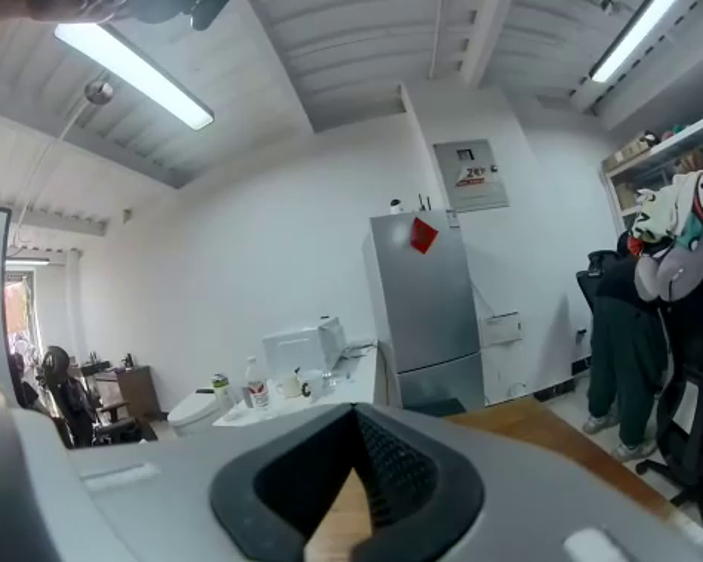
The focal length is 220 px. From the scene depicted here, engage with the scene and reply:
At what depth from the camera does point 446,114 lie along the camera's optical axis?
1.590 metres

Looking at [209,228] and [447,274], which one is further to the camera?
[209,228]

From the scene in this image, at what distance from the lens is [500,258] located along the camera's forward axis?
1.486 m

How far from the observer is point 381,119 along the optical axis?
6.119 feet

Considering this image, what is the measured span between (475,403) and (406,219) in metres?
1.164

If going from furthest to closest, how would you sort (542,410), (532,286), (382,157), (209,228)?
(209,228)
(382,157)
(532,286)
(542,410)

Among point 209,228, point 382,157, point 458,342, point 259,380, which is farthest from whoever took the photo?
point 209,228

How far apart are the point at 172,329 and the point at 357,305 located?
2139 millimetres

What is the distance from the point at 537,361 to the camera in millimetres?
1386

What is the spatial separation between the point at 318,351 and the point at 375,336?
827 mm

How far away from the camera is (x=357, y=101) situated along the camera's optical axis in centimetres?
186.2

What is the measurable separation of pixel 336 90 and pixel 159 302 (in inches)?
115.41

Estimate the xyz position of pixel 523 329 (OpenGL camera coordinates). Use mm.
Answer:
(1309, -349, -1428)

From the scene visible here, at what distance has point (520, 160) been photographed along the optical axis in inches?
58.52

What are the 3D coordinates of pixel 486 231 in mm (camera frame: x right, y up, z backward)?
(1001, 381, -1510)

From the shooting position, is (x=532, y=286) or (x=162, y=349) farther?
(x=162, y=349)

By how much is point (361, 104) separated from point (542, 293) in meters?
2.334

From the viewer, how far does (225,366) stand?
6.457 ft

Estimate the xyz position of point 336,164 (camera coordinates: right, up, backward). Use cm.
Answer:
(-13.2, 104.0, -188.6)

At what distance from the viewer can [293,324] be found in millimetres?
1856

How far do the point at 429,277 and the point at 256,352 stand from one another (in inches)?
64.82

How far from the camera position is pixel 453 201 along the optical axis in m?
1.549

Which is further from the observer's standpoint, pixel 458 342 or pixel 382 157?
pixel 382 157
